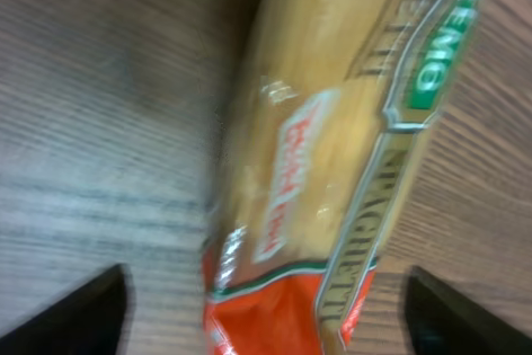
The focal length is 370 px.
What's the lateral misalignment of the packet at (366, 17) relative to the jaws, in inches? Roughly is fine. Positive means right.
1
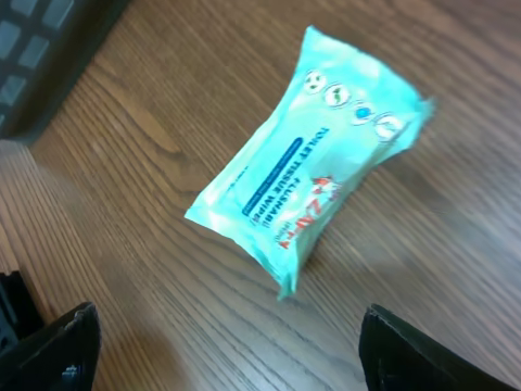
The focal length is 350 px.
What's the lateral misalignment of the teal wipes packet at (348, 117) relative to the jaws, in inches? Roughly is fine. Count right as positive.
2
